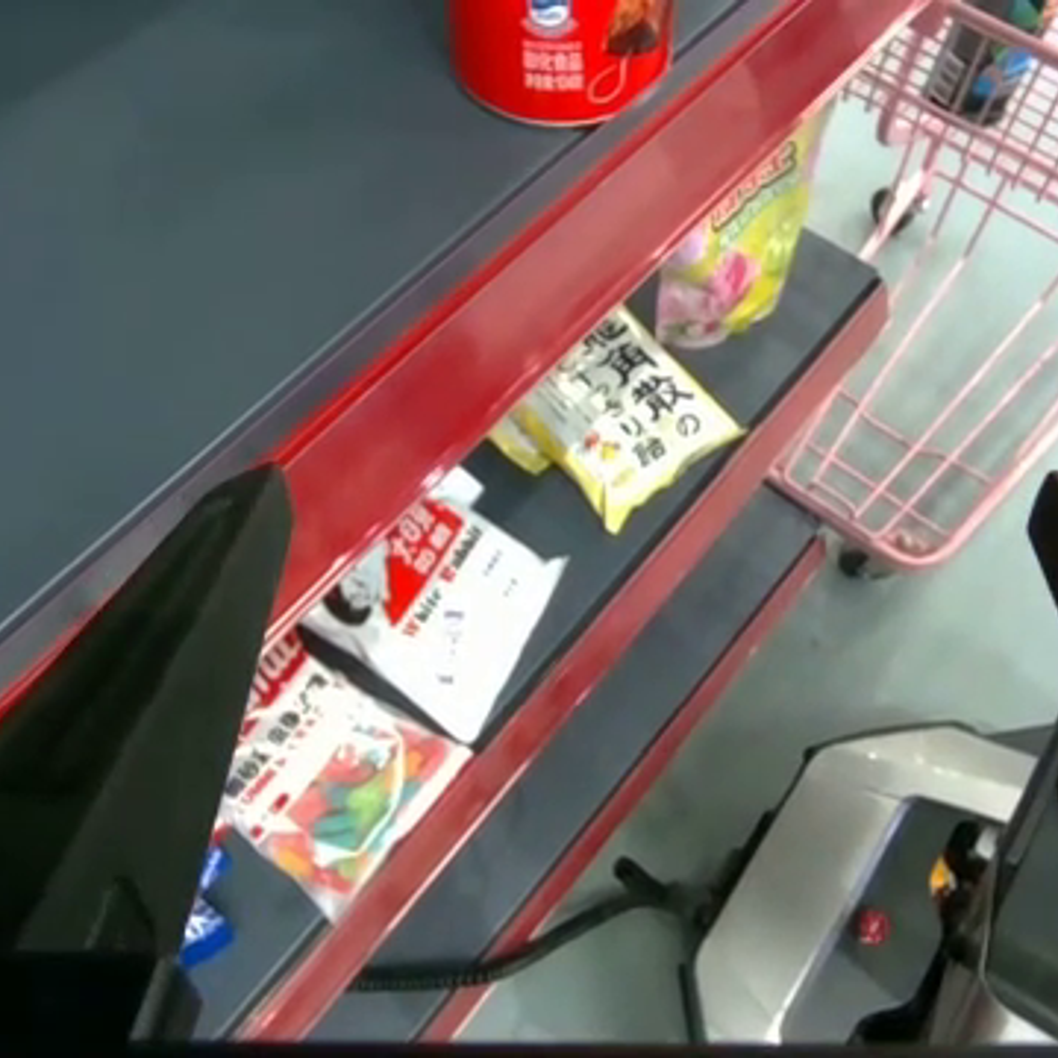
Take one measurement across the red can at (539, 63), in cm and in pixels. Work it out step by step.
Real size: about 5.9 cm
Endpoints: (456, 63), (668, 63)
Apparent size = 668 - 456 = 212 px
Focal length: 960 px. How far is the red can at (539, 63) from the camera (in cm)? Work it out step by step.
Depth = focal length * real size / apparent size = 960 * 5.9 / 212 = 26.7 cm
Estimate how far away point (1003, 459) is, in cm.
127.8
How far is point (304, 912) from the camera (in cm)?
56.8
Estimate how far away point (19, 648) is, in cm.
20.3
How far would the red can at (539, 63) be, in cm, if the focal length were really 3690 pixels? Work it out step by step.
Depth = focal length * real size / apparent size = 3690 * 5.9 / 212 = 102.7 cm
